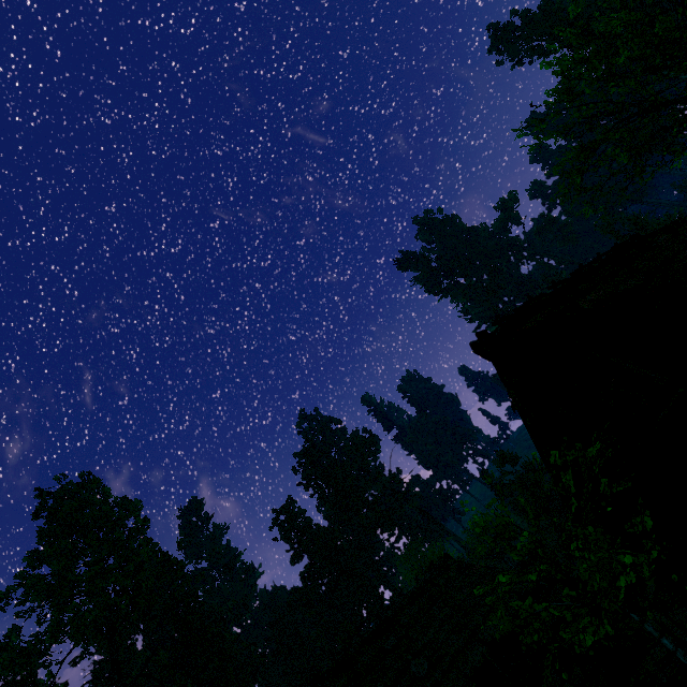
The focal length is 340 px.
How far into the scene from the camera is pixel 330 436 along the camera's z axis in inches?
3091

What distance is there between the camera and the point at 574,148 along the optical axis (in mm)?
16031

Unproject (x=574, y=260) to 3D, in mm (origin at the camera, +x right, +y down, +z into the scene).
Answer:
(48235, -17347, 71625)

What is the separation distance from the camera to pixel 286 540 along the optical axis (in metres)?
58.8

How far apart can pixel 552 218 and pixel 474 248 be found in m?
15.8

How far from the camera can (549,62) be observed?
65.7 ft

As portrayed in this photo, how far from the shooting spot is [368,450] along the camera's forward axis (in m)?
69.9

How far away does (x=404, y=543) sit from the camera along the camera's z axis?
6956 cm

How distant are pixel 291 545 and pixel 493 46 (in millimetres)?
102322

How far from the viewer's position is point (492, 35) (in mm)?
66062

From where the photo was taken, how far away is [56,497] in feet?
167

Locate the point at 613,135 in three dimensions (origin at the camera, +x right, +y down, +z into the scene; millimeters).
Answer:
(12833, -9873, 16328)

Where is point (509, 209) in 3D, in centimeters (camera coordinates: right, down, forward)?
(3736, -3010, 7738)

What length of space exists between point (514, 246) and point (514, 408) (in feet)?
265

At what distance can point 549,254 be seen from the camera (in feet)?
246

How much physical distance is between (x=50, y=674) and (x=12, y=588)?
10151 millimetres

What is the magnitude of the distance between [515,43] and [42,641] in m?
114
